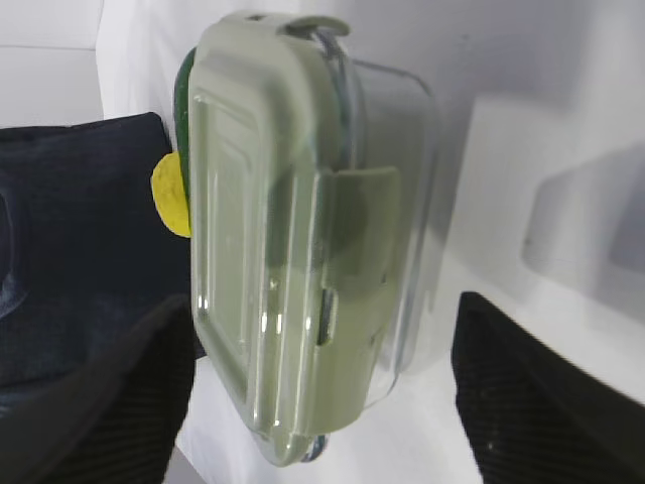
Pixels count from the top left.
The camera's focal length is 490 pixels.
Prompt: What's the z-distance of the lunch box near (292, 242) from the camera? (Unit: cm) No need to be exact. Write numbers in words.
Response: thirteen centimetres

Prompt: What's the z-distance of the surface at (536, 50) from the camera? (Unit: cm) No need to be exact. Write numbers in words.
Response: twelve centimetres

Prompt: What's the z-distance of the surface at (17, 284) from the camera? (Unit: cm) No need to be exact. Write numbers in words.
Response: thirty-one centimetres

